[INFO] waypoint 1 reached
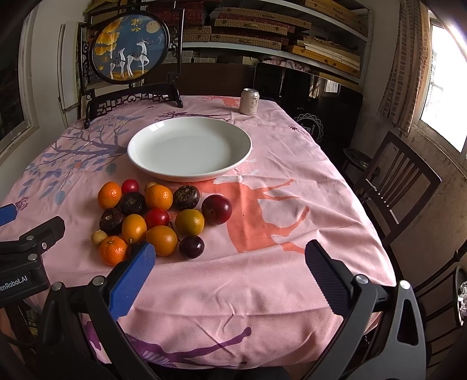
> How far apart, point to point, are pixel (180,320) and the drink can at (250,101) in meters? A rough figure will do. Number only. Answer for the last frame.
0.62
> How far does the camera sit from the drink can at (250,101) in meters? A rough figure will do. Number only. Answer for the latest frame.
0.56
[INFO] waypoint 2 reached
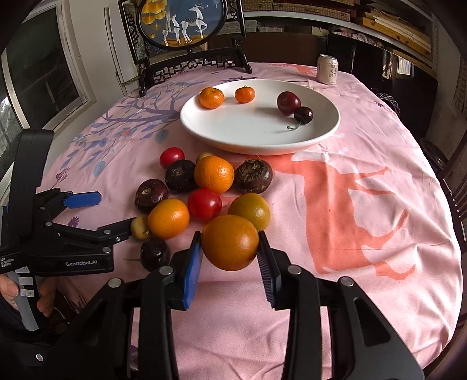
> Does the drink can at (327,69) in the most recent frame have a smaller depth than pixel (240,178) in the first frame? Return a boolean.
false
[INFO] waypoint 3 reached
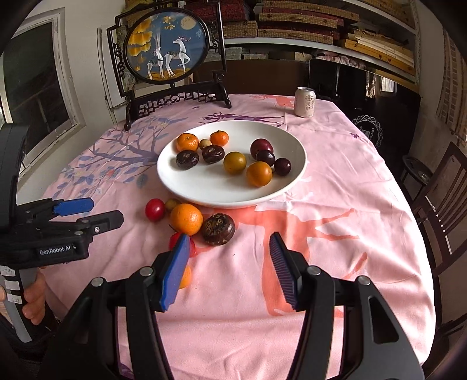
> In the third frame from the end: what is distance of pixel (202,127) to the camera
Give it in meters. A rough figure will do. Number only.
0.43
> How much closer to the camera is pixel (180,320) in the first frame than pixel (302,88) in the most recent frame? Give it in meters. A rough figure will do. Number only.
0.32
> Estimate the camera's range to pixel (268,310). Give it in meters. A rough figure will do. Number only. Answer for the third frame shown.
0.15
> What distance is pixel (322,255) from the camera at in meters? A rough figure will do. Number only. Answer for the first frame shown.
0.09
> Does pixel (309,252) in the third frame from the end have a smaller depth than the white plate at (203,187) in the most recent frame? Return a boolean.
true
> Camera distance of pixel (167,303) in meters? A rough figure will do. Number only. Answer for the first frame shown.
0.15
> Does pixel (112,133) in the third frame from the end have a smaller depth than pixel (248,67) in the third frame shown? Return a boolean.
true
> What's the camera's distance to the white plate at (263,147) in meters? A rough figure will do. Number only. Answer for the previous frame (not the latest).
0.18
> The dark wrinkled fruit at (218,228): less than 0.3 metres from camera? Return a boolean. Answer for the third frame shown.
true
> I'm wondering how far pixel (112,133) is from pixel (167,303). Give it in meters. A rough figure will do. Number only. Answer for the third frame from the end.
0.48
